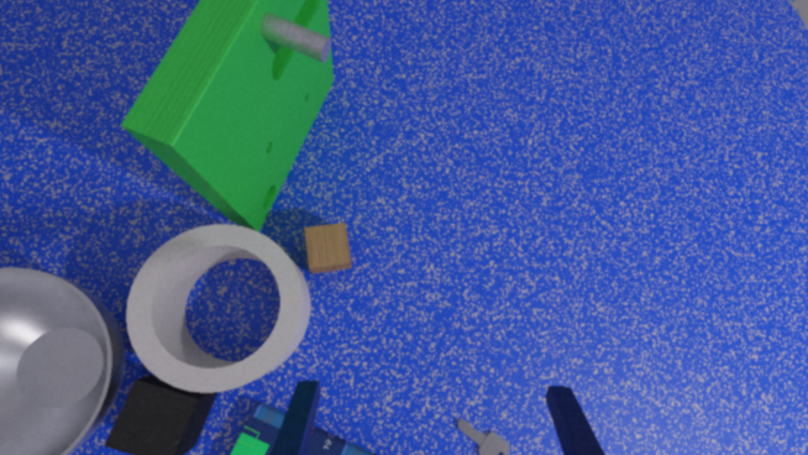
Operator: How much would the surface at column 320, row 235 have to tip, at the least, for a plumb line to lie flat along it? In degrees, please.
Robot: 90
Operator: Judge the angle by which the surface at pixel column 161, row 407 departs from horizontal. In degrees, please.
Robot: 0
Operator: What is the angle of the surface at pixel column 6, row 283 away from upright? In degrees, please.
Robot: 19
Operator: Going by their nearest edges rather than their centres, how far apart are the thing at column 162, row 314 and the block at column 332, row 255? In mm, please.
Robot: 7
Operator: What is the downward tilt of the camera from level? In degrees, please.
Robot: 73
